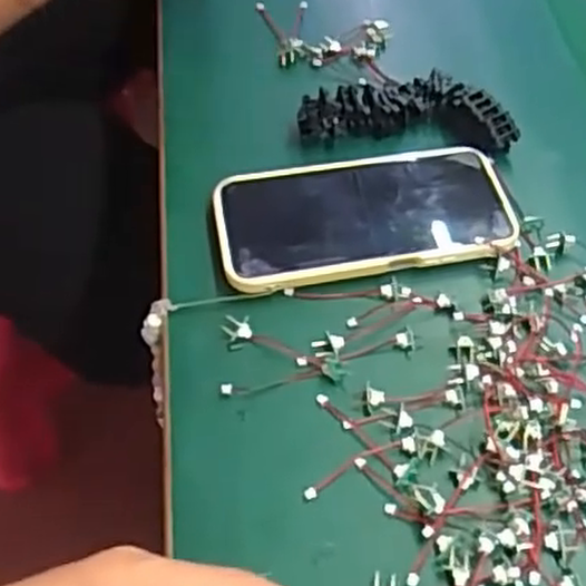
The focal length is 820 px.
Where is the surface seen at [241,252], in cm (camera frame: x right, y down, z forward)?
(-2.8, -2.3, 46.1)

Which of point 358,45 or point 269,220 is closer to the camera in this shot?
point 269,220

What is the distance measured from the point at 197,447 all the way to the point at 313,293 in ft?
0.347

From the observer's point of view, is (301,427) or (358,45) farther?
(358,45)

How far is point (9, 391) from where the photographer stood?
1.074 metres

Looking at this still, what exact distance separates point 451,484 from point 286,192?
7.60 inches

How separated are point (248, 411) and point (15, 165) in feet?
1.266

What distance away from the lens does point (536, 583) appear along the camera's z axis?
367 mm

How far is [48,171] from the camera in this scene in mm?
699

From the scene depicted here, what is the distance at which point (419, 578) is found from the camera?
0.368 metres

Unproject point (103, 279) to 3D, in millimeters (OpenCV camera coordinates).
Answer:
(-162, -14, 728)

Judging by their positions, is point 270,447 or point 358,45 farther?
point 358,45

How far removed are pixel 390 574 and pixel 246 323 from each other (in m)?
0.145

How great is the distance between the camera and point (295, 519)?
0.388m

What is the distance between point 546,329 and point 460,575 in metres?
0.141

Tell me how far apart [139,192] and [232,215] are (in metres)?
0.238

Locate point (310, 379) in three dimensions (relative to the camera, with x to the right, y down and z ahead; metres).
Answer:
(0.010, 0.043, 0.430)

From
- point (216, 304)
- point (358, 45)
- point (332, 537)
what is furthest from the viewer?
point (358, 45)

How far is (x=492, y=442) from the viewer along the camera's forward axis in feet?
1.314

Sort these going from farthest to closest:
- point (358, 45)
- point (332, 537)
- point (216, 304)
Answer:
point (358, 45) → point (216, 304) → point (332, 537)

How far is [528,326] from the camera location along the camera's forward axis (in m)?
0.443

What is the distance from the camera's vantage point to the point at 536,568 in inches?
14.58

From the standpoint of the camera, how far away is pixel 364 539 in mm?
380
